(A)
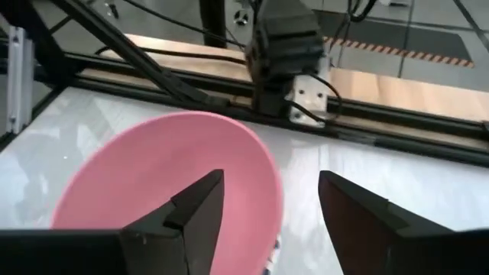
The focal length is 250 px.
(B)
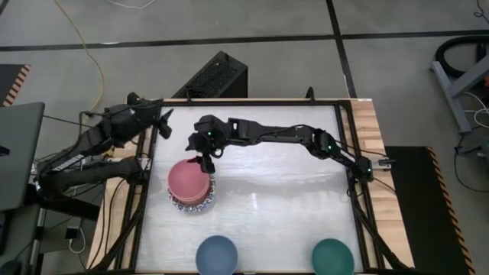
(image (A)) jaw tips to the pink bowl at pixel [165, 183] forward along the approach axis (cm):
10.3
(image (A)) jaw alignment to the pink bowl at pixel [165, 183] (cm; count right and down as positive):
[-8.7, 6.3]
